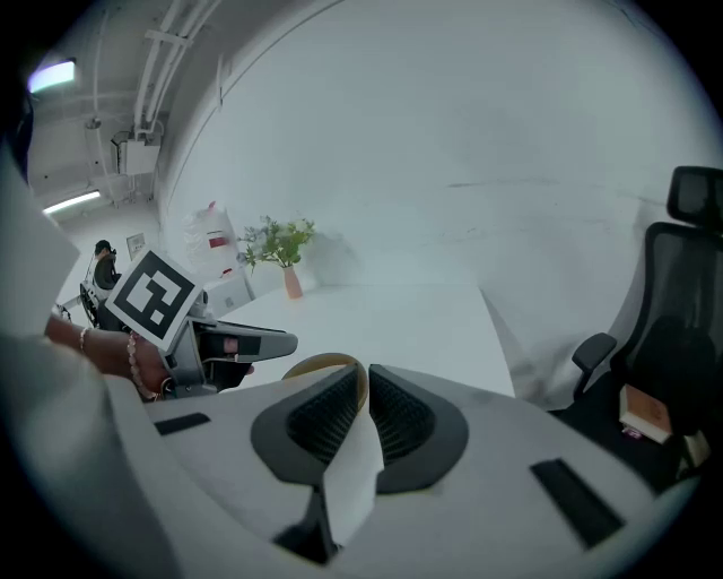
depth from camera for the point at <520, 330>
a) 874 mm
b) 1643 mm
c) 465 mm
c) 465 mm

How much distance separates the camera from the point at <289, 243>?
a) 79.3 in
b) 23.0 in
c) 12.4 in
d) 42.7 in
b) 23.0 in

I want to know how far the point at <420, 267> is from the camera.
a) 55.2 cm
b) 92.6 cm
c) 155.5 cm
a) 55.2 cm

